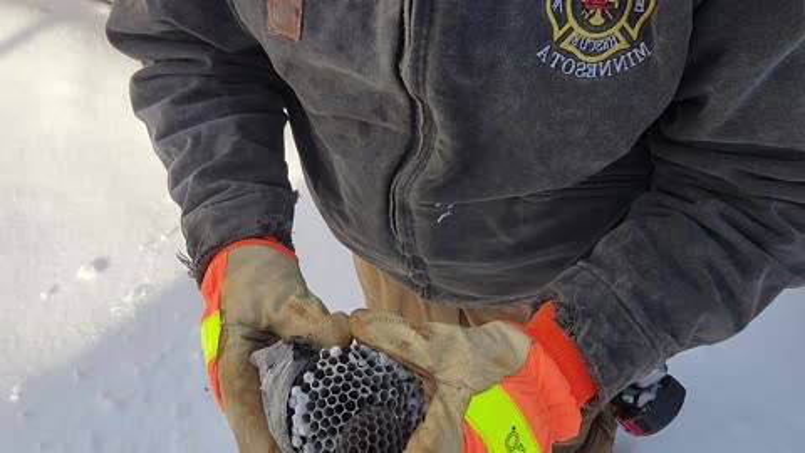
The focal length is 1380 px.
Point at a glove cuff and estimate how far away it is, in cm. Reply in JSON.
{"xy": [215, 304], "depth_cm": 105.6}
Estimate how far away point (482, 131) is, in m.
0.97
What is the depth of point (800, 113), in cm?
89.7
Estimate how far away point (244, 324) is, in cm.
102.9
